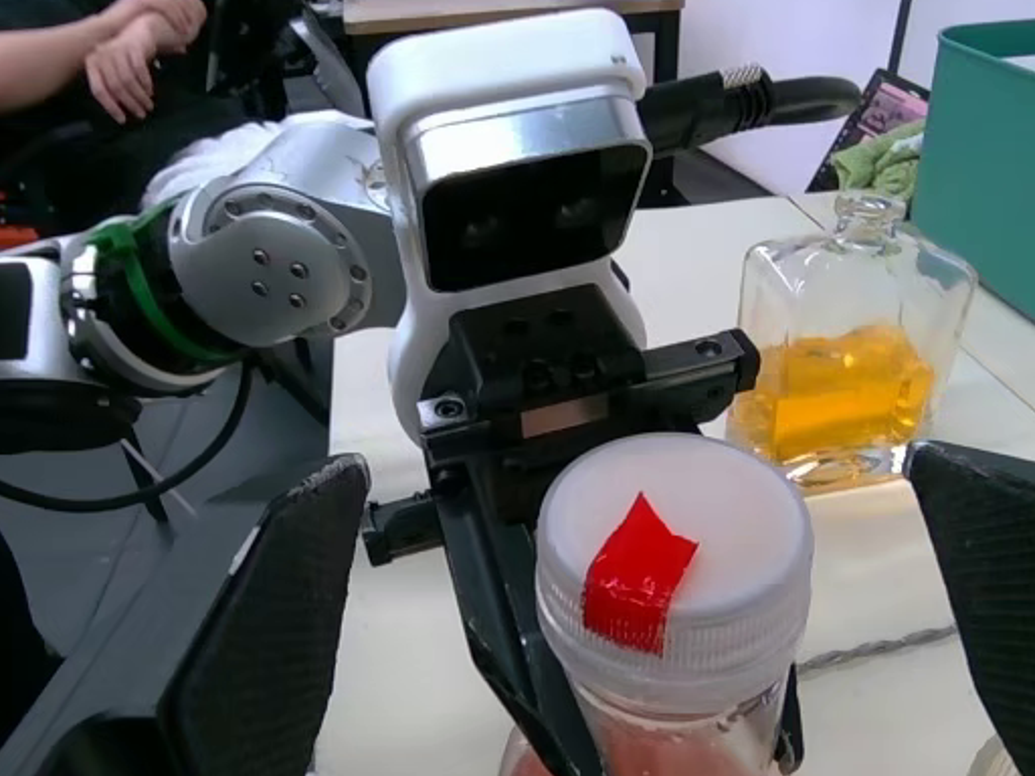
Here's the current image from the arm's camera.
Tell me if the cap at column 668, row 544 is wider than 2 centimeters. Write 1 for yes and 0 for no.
1
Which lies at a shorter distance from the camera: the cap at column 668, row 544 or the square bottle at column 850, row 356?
The cap
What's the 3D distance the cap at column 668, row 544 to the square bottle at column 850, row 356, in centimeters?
About 29.4 centimeters
